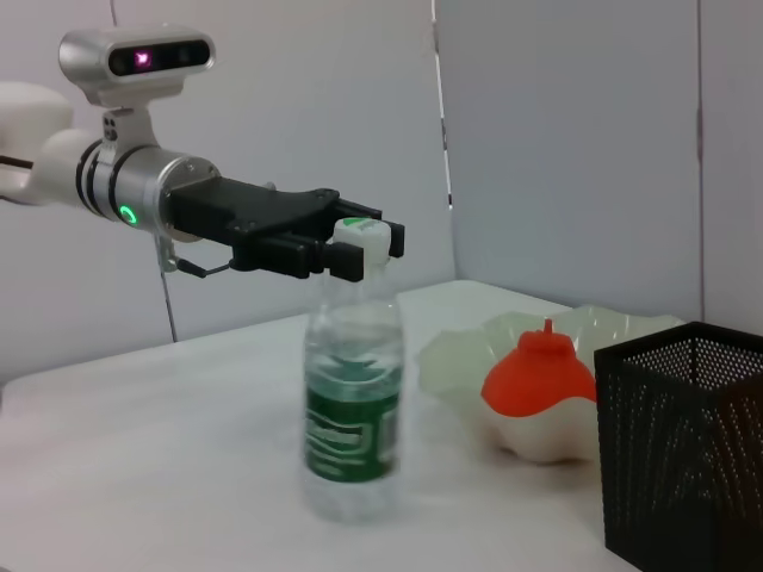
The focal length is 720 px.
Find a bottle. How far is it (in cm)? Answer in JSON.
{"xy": [353, 340], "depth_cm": 41.1}
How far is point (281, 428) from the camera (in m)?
0.595
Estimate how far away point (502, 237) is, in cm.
95.1
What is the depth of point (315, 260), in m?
0.381
